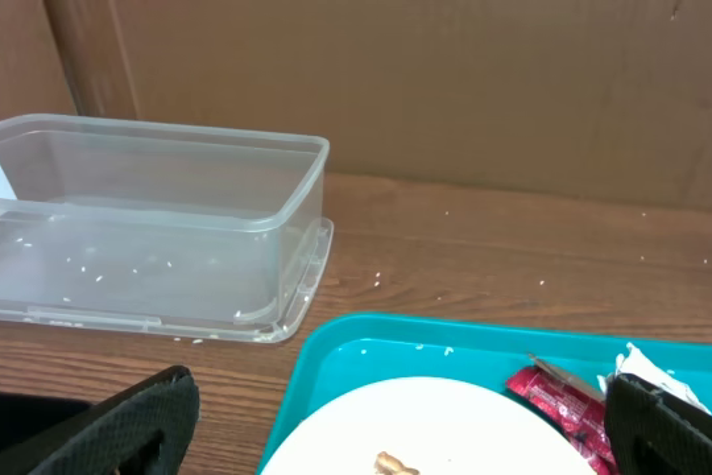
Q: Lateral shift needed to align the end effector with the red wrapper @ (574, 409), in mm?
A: That's 109 mm to the right.
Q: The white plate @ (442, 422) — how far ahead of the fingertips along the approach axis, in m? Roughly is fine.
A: Approximately 0.11 m.
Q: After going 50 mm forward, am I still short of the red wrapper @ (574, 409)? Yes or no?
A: Yes.
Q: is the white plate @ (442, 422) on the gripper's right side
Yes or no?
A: Yes.
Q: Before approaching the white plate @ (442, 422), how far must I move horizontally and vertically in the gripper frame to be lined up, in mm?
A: You'd move 24 mm to the right and 144 mm down.
